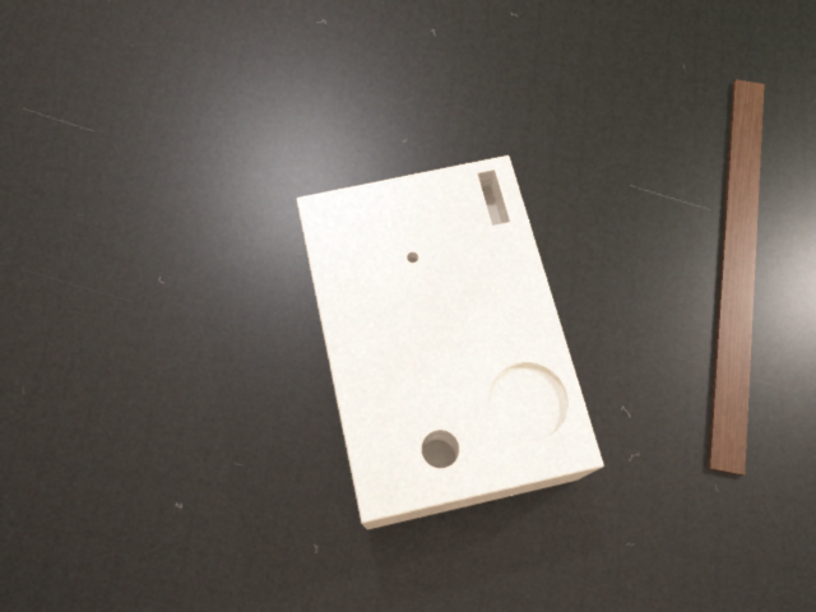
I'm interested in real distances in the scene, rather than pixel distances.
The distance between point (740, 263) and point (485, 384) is 14.2 centimetres.
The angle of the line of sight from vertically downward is 19 degrees.
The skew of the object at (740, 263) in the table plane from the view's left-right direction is 79 degrees.
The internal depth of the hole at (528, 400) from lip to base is 0.3 centimetres.
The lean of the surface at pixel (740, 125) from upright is 89 degrees.
